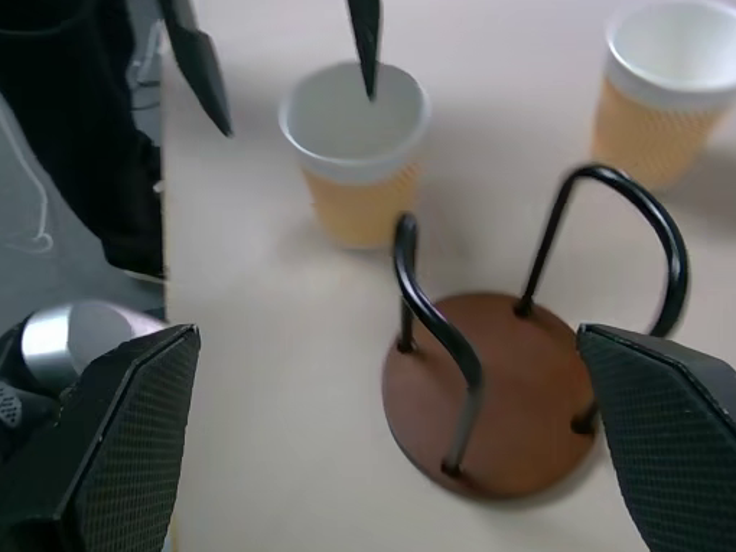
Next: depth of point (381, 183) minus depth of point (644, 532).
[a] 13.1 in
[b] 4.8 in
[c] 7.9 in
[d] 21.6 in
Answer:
[c]
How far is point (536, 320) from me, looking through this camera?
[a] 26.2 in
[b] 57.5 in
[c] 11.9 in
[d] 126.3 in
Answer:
[c]
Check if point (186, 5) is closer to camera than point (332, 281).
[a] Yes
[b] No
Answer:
[a]
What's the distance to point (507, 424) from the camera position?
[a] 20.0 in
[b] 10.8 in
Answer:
[b]
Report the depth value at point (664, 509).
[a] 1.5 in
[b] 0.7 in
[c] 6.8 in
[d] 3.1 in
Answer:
[d]
